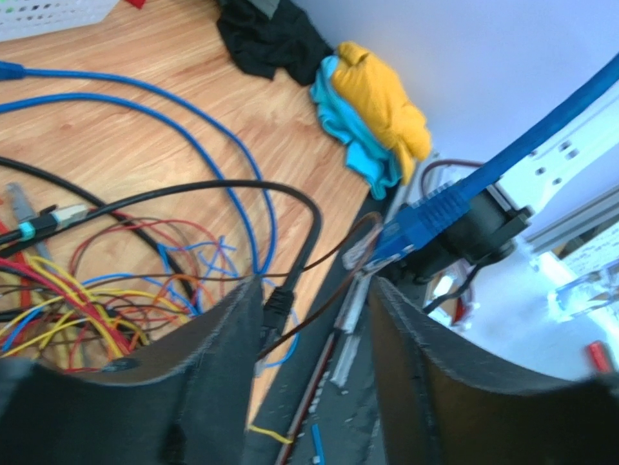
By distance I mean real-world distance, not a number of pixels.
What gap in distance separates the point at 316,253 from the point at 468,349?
14.03 inches

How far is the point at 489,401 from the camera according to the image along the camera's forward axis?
47mm

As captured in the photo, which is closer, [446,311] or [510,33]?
[446,311]

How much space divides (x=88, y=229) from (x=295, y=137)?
28.5 cm

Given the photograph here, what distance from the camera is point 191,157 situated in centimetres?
41.0

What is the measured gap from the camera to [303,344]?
37.0 cm

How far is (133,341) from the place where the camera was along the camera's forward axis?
28.0 cm

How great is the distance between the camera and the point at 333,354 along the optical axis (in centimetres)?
38.1

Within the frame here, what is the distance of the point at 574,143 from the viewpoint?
1.243ft

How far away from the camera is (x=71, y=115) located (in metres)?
0.357

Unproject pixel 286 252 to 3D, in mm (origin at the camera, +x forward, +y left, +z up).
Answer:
(416, 23, -20)

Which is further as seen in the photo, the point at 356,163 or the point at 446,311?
the point at 356,163

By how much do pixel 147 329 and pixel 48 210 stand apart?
0.359 ft

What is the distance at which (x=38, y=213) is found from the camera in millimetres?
298

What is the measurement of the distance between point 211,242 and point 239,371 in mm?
270

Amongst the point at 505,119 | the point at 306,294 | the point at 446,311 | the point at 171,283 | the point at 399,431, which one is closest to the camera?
the point at 399,431

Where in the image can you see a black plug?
(276, 306)

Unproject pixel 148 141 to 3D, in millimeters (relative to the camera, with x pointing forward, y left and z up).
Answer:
(390, 149, 84)
